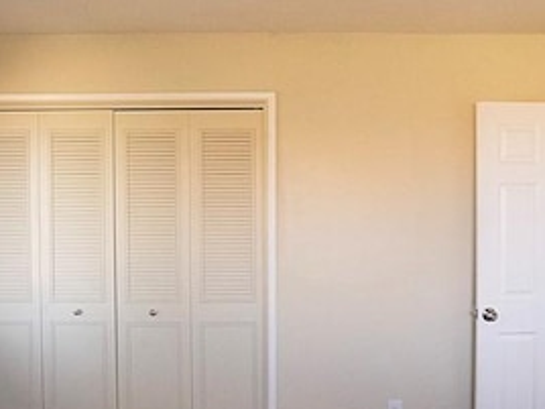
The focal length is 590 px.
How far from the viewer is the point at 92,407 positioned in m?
3.24

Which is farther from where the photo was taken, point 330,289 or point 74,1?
point 330,289

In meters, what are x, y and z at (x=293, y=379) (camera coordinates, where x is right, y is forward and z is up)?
(0.12, 3.19, -0.96)

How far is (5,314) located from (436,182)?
2.49m

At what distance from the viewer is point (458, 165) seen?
3.23m

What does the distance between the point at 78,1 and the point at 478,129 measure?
2066 millimetres

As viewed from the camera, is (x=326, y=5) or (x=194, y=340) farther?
(x=194, y=340)

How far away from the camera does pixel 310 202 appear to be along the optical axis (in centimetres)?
321

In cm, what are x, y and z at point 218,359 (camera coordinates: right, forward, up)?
(-30, 325, -87)

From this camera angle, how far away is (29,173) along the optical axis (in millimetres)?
3257

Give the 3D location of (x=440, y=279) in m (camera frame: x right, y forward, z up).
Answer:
(0.92, 3.21, -0.42)

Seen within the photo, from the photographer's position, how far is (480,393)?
307 centimetres

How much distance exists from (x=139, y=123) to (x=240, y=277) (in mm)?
1020

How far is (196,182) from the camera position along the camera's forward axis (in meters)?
3.26

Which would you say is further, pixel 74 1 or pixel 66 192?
pixel 66 192

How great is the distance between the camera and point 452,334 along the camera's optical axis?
3.20 m

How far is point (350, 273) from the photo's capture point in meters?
3.21

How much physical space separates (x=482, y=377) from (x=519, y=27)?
1845mm

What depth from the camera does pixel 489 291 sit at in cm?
308

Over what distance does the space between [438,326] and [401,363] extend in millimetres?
283

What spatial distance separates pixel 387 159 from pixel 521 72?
88 centimetres
